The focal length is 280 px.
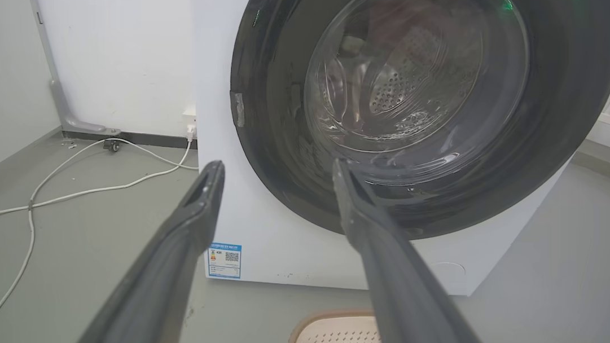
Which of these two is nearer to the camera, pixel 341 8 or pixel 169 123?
pixel 341 8

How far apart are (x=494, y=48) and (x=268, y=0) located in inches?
12.36

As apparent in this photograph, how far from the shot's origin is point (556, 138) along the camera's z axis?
1.308ft

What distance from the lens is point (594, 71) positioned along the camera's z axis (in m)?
0.345

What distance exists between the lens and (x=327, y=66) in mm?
401

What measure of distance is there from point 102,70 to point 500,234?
126.0cm

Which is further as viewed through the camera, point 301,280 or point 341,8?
point 301,280

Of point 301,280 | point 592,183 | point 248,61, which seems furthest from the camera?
point 592,183

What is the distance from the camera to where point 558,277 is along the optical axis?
77.6 cm

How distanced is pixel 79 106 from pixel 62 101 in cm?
5.7

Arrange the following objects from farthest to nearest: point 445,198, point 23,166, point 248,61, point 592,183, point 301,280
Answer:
point 592,183, point 23,166, point 301,280, point 445,198, point 248,61

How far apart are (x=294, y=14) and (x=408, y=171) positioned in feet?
1.018

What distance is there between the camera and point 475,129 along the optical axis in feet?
1.455

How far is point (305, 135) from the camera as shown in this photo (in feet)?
1.390

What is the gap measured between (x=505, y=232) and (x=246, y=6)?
24.80 inches

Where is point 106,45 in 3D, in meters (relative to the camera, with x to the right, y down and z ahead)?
(-0.673, -0.427, 0.859)

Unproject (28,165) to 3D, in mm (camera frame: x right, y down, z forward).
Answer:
(-992, -16, 910)

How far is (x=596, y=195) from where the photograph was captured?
1.112 metres

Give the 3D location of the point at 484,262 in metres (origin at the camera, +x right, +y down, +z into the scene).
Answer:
(0.392, 0.199, 0.644)

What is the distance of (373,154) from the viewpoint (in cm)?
49.0

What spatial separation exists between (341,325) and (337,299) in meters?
0.174

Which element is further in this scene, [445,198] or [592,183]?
[592,183]

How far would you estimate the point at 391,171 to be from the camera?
487 mm
